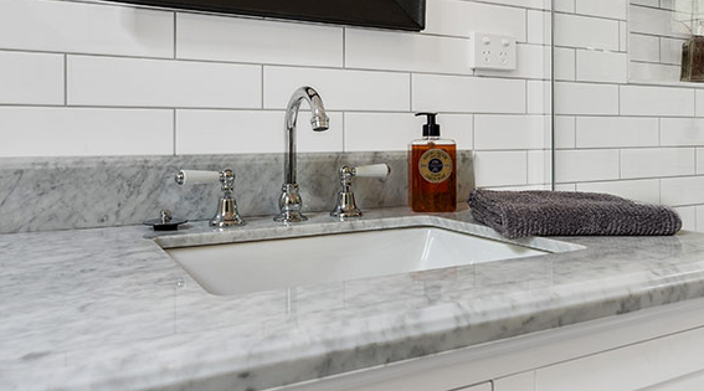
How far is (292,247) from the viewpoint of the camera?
3.04 feet

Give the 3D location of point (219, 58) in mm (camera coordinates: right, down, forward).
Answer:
(-238, -243, 1048)

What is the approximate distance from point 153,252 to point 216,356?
0.36 m

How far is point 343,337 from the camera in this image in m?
0.44

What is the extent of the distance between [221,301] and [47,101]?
2.00ft

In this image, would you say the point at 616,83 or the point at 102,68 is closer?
the point at 102,68

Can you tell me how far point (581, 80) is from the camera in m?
1.46

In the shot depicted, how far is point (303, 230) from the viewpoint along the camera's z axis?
93cm

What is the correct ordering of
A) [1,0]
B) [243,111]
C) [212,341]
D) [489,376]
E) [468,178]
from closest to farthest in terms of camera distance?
[212,341] < [489,376] < [1,0] < [243,111] < [468,178]

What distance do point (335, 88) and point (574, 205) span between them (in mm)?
513

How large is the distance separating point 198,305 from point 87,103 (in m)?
0.60

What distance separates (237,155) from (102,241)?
0.31 m

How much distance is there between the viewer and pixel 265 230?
2.99ft

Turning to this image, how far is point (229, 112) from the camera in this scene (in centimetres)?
106

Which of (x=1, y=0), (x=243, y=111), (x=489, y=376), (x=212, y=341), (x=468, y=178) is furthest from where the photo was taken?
(x=468, y=178)

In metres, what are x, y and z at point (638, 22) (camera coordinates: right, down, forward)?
(0.68, -0.42, 1.47)

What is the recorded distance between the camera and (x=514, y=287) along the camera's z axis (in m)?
0.57

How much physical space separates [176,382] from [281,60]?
82 centimetres

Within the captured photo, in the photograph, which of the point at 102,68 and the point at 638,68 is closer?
the point at 102,68

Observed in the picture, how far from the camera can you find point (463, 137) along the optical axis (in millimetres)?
1337

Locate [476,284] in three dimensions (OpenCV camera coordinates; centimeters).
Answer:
(11, 8, 58)

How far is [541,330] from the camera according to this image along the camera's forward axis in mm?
554
